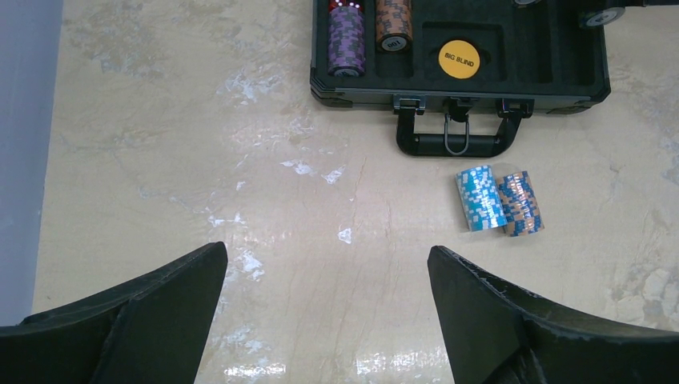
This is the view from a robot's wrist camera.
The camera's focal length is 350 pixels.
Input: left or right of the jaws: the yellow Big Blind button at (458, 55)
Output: Should be right.
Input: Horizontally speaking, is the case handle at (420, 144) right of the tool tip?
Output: yes
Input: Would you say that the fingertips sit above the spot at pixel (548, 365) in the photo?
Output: Yes.
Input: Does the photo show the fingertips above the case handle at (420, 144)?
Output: No.
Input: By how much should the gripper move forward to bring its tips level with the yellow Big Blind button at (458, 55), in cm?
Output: 30.1 cm from the fingertips.
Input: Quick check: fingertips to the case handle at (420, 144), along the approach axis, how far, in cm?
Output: The case handle at (420, 144): 22.2 cm.
